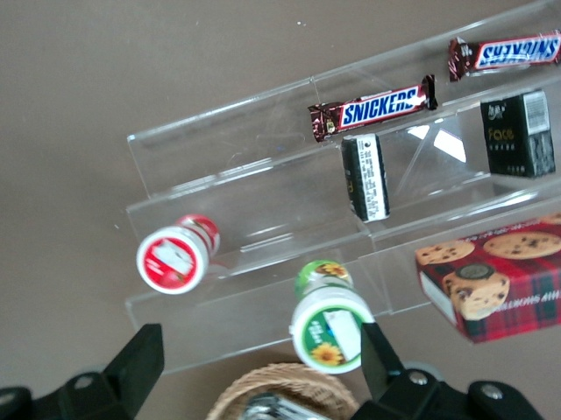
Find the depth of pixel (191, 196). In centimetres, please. Pixel (191, 196) sits about 44.0cm away.
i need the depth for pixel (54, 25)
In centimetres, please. Looks like 40.7cm.
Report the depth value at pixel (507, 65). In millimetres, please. The depth is 368mm.
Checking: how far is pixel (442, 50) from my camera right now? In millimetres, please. Looks like 407mm.
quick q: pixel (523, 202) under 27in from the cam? Yes.
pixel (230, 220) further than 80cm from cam No.
